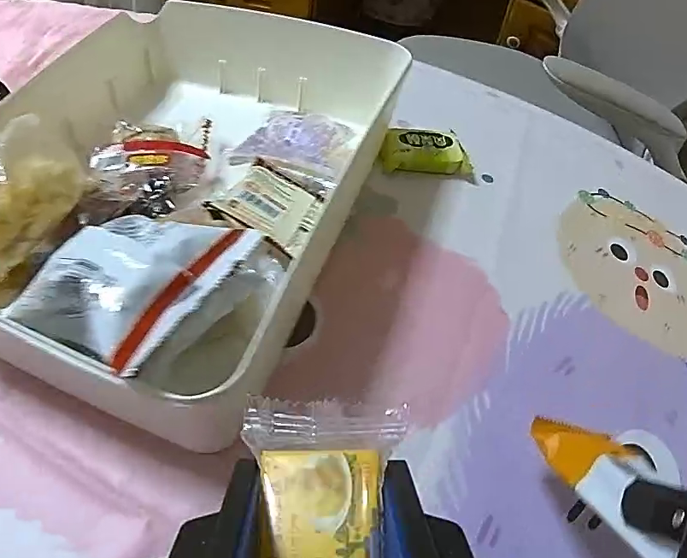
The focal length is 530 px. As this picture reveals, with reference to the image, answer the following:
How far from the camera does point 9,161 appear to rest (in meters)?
0.244

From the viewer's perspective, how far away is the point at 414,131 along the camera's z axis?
16.38 inches

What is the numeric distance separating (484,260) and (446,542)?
11.71 inches

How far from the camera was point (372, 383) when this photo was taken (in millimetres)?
293

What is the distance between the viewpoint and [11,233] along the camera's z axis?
232mm

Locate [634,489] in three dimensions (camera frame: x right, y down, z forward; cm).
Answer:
(11.0, 7.4, 16.4)

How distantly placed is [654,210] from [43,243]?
0.504 metres

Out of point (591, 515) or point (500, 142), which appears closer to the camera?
point (591, 515)

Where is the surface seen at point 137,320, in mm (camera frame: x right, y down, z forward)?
(-77, 15, 188)

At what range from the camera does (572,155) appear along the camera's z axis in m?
0.471

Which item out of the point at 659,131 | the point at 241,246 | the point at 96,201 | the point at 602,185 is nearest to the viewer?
the point at 241,246

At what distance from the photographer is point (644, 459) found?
287 mm

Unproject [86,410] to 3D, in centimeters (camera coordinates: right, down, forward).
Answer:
(-14.0, 6.9, 25.8)

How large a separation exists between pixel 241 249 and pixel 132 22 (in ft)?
0.969

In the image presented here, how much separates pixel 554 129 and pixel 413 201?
8.51 inches

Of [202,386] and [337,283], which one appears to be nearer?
[202,386]

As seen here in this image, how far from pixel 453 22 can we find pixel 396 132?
1.364 metres

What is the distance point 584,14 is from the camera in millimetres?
878

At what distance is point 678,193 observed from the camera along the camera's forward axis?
1.560 feet

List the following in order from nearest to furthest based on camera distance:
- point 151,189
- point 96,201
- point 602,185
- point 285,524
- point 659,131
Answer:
point 285,524
point 96,201
point 151,189
point 602,185
point 659,131

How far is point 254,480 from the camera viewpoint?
10.4 cm

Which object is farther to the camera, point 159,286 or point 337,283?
point 337,283

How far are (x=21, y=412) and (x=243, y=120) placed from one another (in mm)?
286
